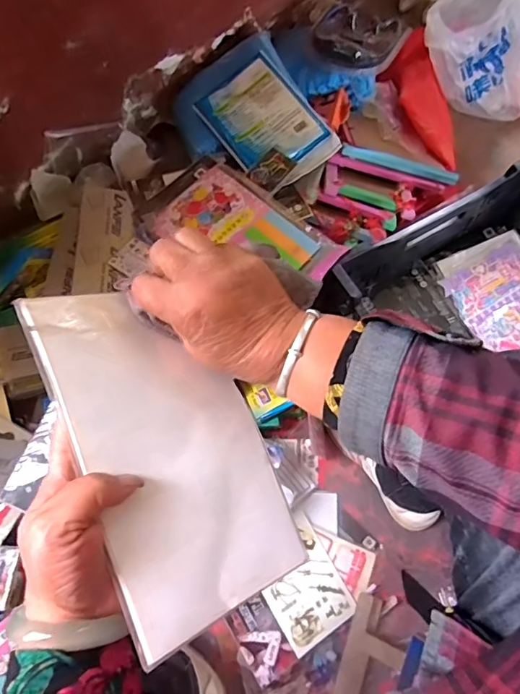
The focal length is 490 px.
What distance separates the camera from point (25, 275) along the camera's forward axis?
2.485 feet

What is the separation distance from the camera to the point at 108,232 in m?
0.748

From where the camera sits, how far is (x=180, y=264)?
1.018ft

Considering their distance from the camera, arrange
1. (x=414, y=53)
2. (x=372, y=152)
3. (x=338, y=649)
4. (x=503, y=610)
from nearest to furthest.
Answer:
(x=503, y=610) → (x=338, y=649) → (x=372, y=152) → (x=414, y=53)

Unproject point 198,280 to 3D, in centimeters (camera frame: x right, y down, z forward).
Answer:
(-3.8, -4.2, 30.5)

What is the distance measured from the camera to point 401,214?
31.90 inches

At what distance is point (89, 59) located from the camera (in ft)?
2.382

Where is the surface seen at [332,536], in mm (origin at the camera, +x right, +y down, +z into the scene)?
(110, 286, 739)

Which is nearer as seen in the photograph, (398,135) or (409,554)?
(409,554)

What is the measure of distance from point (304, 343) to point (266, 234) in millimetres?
441

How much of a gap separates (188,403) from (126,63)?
68.6 centimetres

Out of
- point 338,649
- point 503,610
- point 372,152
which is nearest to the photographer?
point 503,610

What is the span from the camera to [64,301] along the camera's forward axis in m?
0.315

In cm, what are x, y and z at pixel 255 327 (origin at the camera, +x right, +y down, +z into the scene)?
(-0.3, -1.3, 31.3)

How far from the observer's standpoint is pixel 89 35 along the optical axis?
0.698 m

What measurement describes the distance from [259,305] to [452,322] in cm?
60.0

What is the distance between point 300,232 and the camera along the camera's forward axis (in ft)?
2.383

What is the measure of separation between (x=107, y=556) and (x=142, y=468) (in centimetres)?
5.3

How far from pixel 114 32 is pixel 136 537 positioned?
73.5 centimetres

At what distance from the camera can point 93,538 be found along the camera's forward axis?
26.7cm

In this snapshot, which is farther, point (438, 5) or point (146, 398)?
point (438, 5)
